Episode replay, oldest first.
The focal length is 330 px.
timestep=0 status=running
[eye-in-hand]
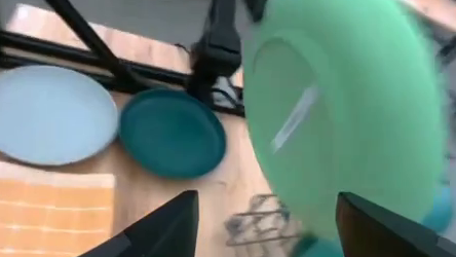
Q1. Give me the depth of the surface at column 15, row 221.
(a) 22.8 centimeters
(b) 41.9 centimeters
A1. b

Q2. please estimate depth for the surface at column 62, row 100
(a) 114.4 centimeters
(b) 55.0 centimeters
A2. b

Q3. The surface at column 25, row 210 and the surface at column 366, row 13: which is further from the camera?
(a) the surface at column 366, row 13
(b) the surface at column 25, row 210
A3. b

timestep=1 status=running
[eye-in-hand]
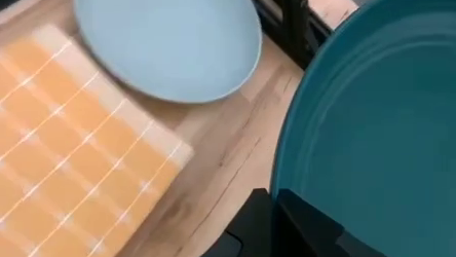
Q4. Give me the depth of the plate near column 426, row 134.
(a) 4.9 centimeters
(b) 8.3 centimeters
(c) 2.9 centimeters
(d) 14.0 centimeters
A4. d

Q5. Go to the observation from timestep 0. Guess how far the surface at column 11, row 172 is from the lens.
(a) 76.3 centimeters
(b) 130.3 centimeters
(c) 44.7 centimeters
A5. c

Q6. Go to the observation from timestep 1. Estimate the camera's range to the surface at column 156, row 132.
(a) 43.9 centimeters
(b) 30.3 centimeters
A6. b

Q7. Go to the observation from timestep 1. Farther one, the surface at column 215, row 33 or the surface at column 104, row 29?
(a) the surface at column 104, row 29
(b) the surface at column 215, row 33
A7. b

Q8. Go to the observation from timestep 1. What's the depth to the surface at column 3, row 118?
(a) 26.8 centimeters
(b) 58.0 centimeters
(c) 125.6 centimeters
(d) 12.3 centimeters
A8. a

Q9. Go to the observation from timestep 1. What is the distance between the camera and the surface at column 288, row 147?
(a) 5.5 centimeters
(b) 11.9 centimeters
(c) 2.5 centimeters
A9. b

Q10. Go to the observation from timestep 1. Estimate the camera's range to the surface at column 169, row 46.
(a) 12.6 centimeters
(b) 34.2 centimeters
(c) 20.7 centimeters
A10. b

